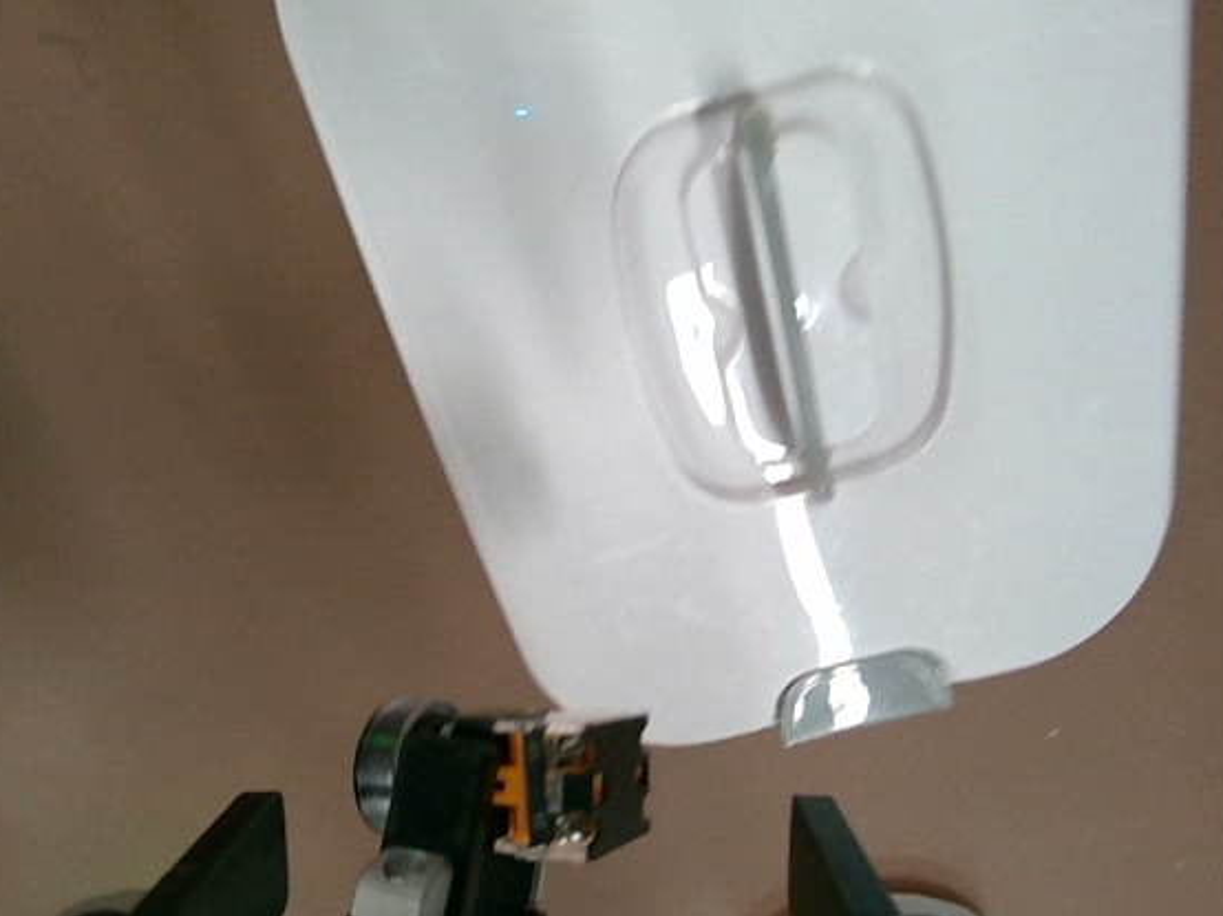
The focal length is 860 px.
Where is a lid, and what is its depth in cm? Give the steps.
Pixel: (778, 288)
Endpoints: (405, 360), (1177, 360)
Apparent size = 1177 - 405 = 772 px
Physical size: about 24.3 cm
Distance from the camera = focal length * physical size / apparent size = 860 * 24.3 / 772 = 27.1 cm
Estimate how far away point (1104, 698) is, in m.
0.522
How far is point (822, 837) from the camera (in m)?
0.133
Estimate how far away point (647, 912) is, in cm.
60.2
